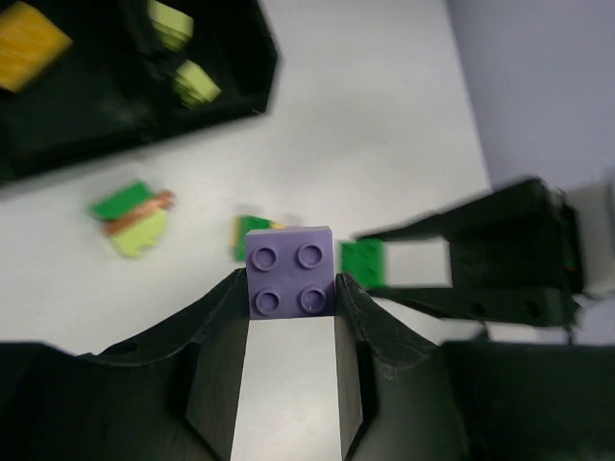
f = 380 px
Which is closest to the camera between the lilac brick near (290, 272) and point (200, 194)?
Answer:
In the comparison between the lilac brick near (290, 272) and point (200, 194), the closer to the camera is the lilac brick near (290, 272).
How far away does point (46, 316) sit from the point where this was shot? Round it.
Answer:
From the viewpoint of this photo, point (46, 316) is 30 cm away.
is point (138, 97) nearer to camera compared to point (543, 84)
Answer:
Yep.
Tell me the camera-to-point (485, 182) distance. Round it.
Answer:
Point (485, 182) is at a depth of 73 cm.
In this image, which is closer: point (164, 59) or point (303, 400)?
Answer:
Looking at point (164, 59) and point (303, 400), what sits nearer the lens is point (164, 59).
